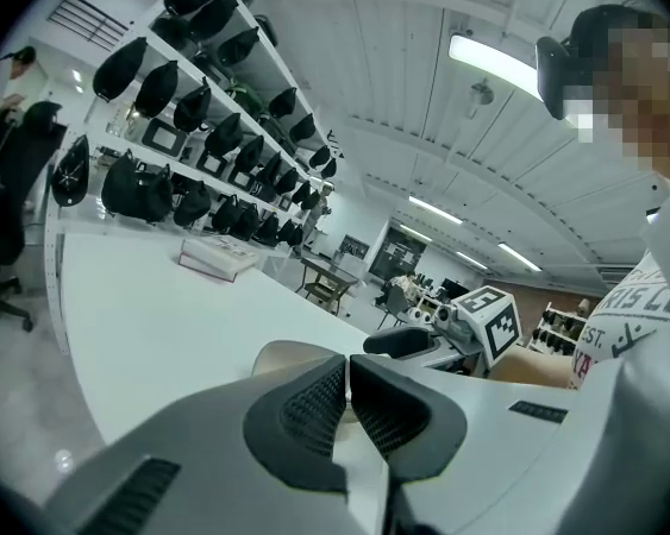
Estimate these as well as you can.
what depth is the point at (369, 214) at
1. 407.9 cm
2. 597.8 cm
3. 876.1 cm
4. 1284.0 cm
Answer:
1
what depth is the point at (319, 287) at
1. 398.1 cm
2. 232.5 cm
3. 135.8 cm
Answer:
2
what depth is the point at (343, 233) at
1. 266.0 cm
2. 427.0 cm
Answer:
2
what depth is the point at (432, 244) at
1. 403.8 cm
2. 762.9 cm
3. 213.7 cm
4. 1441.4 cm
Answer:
1
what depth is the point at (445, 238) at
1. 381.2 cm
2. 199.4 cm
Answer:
1
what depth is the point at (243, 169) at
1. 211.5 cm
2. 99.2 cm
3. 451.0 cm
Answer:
2
